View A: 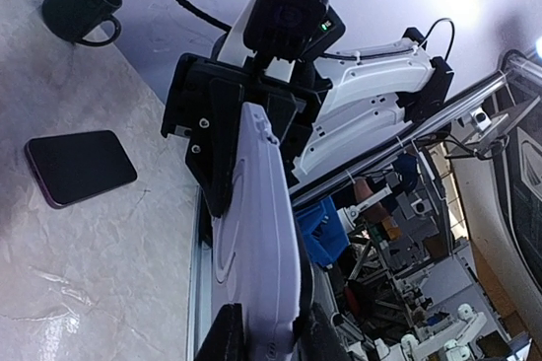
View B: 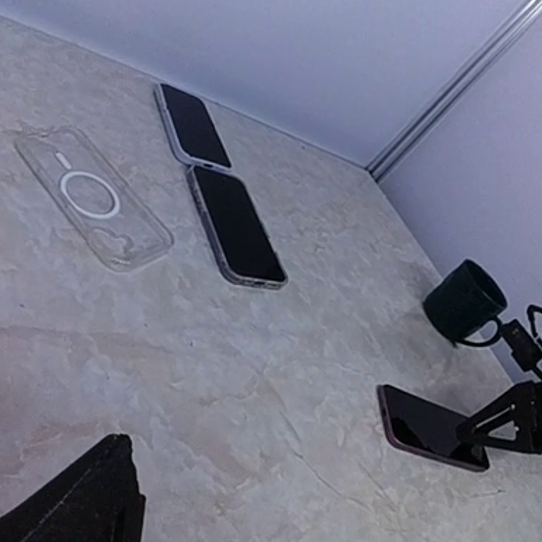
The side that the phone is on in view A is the left.
